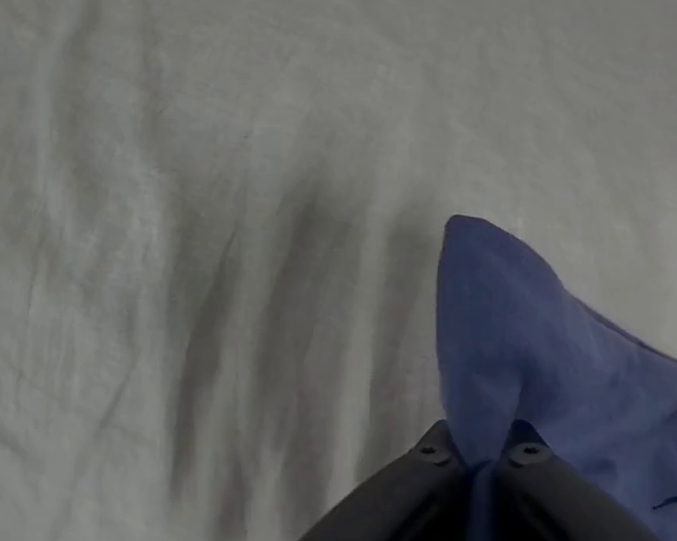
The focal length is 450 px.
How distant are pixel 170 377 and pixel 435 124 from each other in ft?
0.659

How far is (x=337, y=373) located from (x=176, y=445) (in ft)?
0.259

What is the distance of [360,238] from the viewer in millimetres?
225

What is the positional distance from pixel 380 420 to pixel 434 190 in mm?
126

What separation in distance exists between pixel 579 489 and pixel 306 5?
315 millimetres

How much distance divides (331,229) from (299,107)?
0.079 meters

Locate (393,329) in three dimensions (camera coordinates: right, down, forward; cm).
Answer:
(2.5, 2.8, 21.1)

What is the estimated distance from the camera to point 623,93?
30.6 cm

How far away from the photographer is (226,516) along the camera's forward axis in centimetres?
17.2

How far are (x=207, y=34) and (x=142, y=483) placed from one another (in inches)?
9.75

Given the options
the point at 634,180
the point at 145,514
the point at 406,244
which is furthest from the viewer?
the point at 634,180

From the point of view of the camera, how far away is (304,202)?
0.227 metres

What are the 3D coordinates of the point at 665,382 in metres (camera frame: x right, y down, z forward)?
(0.178, 0.069, 0.198)

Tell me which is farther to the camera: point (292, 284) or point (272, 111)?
point (272, 111)

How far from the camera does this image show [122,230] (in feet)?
0.681

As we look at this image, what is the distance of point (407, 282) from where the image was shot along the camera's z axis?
22.0cm

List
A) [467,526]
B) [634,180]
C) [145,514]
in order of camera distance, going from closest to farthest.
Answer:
[467,526] < [145,514] < [634,180]

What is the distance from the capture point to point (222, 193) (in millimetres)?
222

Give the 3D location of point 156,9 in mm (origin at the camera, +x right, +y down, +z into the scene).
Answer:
(-135, -165, 258)

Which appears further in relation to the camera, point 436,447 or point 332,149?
point 332,149

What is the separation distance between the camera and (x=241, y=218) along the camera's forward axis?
0.219 m

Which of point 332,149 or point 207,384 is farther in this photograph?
point 332,149

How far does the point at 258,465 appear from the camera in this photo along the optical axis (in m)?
0.182
